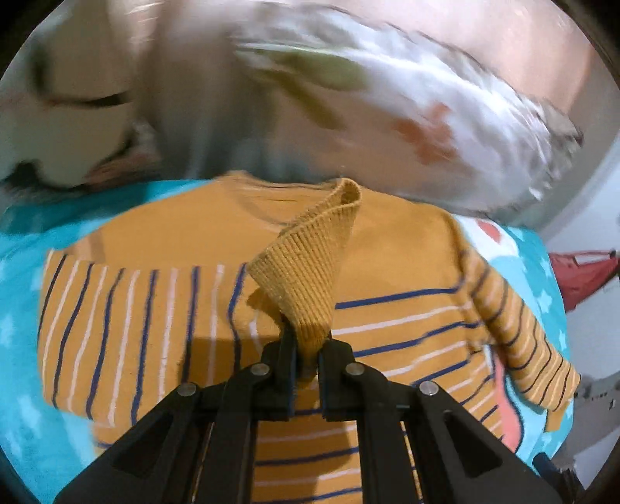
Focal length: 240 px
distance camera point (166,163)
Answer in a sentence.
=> The depth of point (166,163) is 243 millimetres.
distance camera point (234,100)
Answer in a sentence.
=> The depth of point (234,100) is 207 millimetres.
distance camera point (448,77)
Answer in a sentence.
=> The depth of point (448,77) is 146 millimetres.
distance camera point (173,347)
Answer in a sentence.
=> The depth of point (173,347) is 138 millimetres.
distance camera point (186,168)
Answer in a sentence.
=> The depth of point (186,168) is 280 millimetres.
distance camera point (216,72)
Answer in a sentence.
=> The depth of point (216,72) is 171 millimetres.
